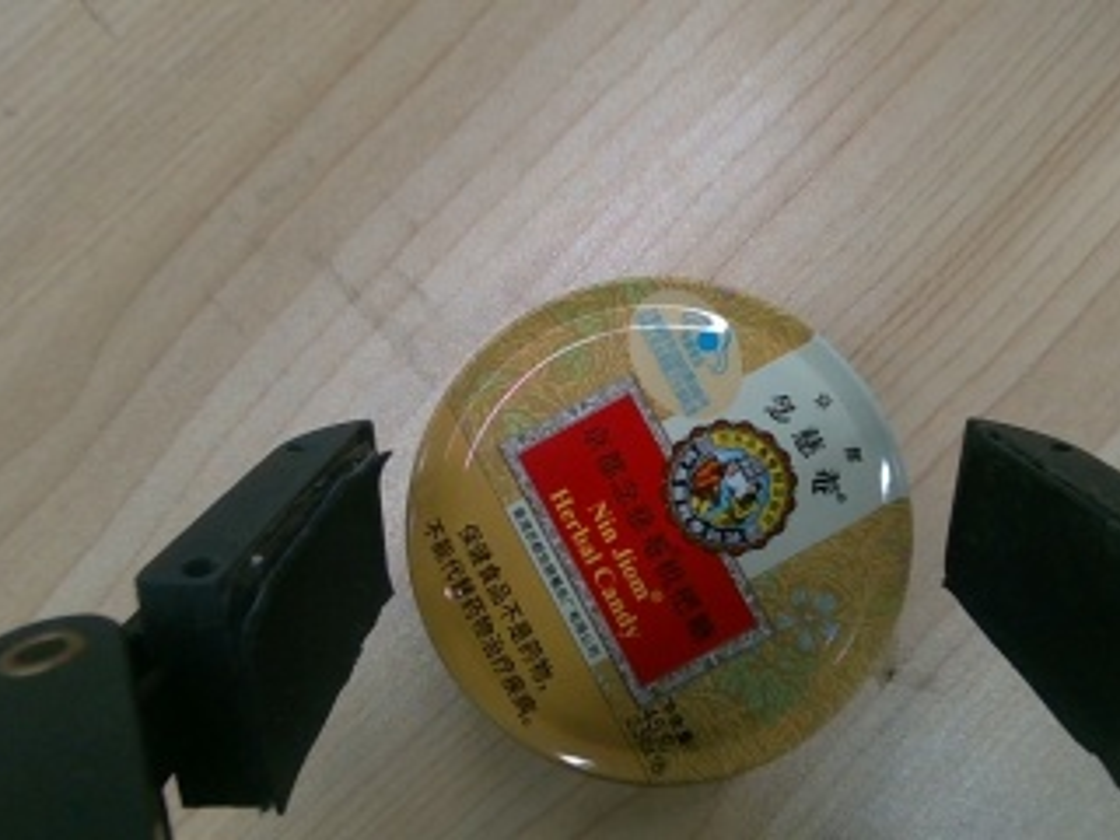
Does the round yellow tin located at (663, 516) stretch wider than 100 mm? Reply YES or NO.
NO
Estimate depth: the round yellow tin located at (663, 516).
10.0 cm
